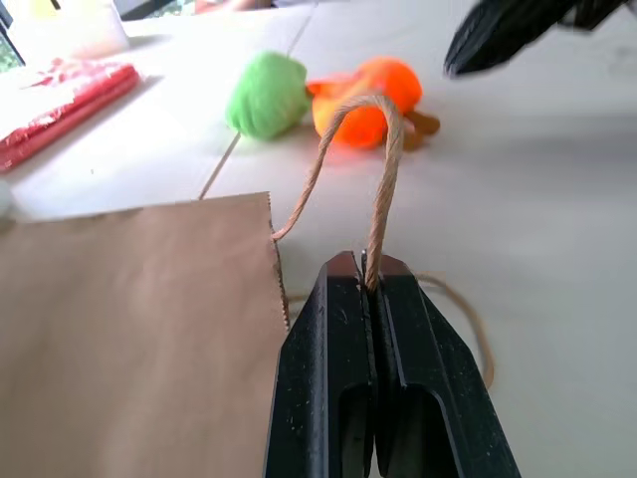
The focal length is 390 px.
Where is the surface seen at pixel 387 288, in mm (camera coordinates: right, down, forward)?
(13, 9, 73)

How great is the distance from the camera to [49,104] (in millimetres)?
402

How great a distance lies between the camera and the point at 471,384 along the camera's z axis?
0.197 ft

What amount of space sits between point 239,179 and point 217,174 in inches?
0.86

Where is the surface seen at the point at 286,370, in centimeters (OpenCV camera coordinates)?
(-0.5, 2.1, 6.2)

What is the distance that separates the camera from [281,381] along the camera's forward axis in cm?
6.0

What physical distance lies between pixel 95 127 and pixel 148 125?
6.4 centimetres

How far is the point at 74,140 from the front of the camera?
1.293 feet

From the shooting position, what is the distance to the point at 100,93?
434 mm

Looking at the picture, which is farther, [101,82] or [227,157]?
[101,82]

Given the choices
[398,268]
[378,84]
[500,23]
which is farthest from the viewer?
[378,84]

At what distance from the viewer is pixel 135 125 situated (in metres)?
0.401

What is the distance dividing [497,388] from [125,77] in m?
0.498

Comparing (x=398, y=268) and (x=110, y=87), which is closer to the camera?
(x=398, y=268)

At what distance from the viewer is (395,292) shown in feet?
0.236

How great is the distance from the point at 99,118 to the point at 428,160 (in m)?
0.357

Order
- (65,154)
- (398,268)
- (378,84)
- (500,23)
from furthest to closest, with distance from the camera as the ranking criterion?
(65,154) → (378,84) → (500,23) → (398,268)

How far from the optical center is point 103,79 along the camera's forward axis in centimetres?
44.2

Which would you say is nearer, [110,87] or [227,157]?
[227,157]

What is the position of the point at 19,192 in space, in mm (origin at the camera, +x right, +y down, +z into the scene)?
(-261, -40, 336)

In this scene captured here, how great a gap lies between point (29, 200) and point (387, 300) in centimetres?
36.5

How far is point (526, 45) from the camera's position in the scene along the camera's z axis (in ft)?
0.609
